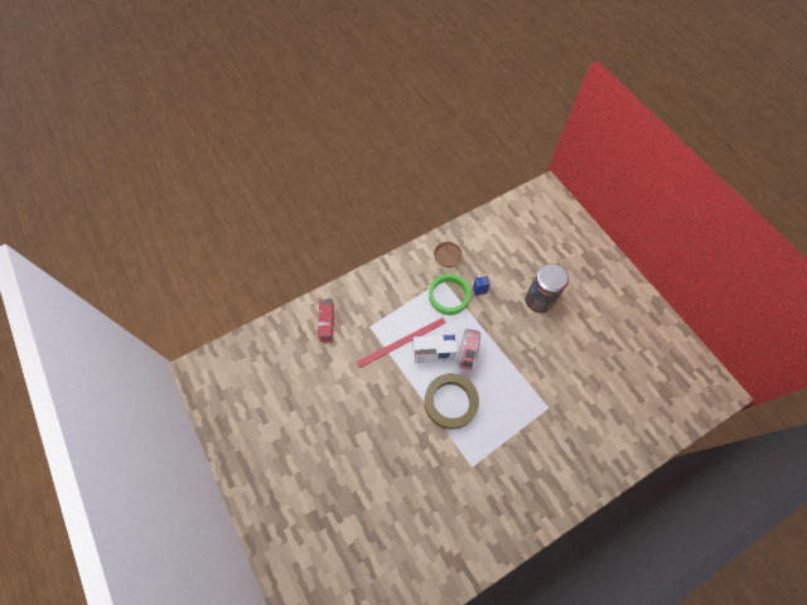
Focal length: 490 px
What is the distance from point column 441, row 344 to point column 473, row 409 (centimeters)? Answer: 14.6
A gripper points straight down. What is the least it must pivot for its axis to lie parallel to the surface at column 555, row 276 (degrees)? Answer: 90
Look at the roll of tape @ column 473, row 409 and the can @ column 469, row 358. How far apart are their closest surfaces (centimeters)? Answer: 1.4
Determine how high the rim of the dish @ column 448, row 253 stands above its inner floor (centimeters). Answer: 1.2
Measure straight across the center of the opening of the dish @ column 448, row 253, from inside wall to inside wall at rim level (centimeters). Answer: 6.5
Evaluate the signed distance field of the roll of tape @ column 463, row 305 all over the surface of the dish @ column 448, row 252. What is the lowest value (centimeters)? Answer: 2.5
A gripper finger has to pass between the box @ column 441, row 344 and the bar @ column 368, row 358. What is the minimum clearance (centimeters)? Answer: 1.1
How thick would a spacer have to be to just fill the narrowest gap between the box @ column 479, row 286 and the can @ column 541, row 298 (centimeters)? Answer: 8.7
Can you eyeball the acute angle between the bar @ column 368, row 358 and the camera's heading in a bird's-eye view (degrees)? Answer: 61
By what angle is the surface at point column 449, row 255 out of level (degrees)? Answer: 1
